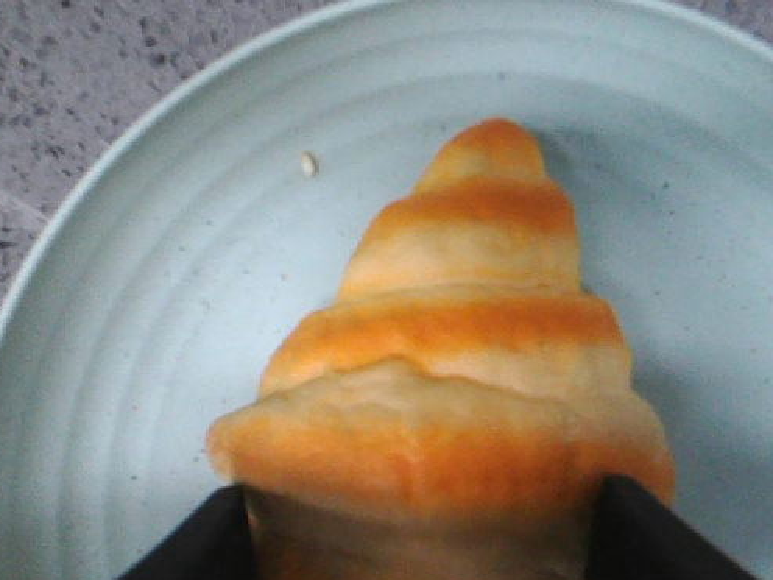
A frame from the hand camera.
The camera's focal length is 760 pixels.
Say how far the tool tip is from the golden-yellow ridged bread at (437, 426).
1.8 cm

Say how far the tool tip is from the pale green plate at (753, 217).
A: 17.1 cm
B: 10.6 cm
C: 6.6 cm
B

